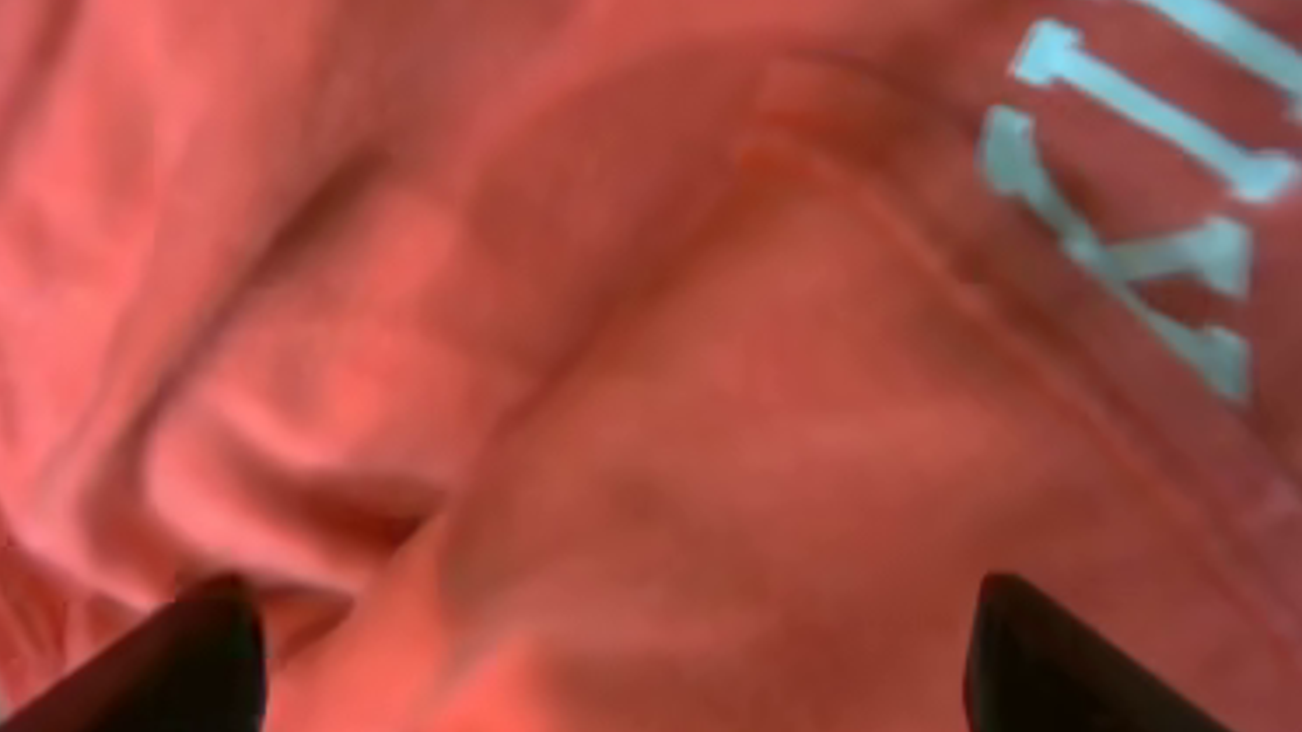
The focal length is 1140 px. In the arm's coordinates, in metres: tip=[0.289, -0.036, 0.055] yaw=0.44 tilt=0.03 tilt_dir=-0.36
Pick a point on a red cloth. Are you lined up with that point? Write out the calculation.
Red cloth: pixel (488, 169)
Where the gripper would land: (609, 246)
Offset right in the picture ~ -0.016 m
Offset up in the picture ~ 0.011 m
Picture right, in the arm's axes = (cos(yaw), sin(yaw)) = (cos(0.44), sin(0.44)) = (0.905, 0.426)
Picture up, in the arm's axes = (-sin(yaw), cos(yaw)) = (-0.426, 0.905)
Move = offset right * picture right + offset up * picture up = -0.016 * (0.905, 0.426) + 0.011 * (-0.426, 0.905) = (-0.019, 0.003) m
Goal = tip + move = (0.289, -0.036) + (-0.019, 0.003) = (0.270, -0.033) m
Length of the move = sqrt((-0.019)**2 + 0.003**2) = 0.019 m
Lined up (within 0.02 m)? 0.019 < 0.02, so yes
